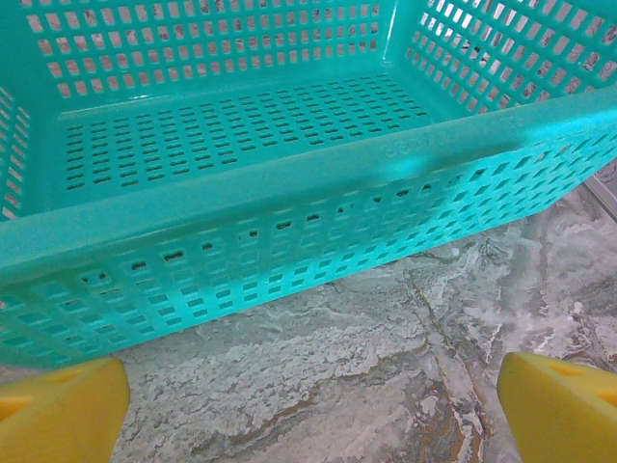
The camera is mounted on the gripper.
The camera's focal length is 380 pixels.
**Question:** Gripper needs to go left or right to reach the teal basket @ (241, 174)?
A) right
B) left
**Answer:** B

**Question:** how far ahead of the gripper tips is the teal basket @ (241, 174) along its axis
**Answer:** 0.010 m

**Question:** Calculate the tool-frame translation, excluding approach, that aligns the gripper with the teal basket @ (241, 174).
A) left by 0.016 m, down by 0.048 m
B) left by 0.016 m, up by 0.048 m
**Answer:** B

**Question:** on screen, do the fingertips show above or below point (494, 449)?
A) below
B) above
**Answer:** B

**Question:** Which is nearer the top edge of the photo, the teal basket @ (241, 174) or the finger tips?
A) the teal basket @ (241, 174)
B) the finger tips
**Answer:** A

